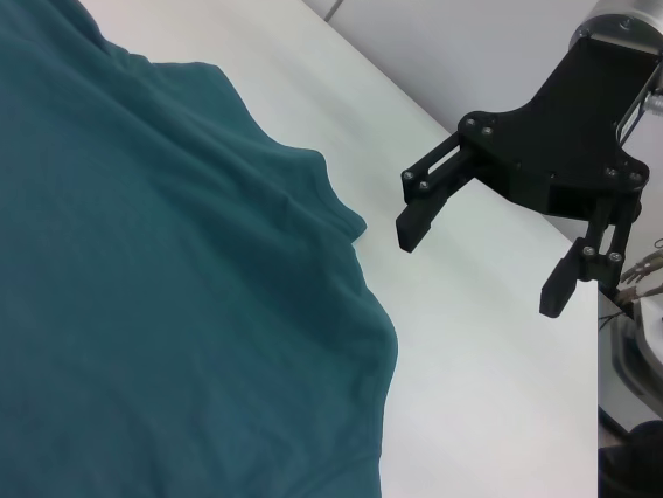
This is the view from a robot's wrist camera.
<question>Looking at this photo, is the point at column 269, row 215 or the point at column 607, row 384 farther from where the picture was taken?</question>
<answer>The point at column 607, row 384</answer>
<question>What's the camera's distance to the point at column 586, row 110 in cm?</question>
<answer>Roughly 34.1 cm</answer>
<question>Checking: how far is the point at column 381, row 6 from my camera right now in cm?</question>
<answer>Roughly 75.9 cm</answer>
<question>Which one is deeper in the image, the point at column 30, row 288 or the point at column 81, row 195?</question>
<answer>The point at column 81, row 195</answer>
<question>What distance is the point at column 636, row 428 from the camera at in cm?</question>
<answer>Roughly 198.8 cm</answer>
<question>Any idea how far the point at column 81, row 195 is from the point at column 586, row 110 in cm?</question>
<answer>Roughly 25.2 cm</answer>
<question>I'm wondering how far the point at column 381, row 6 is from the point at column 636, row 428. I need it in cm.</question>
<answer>Roughly 164.4 cm</answer>
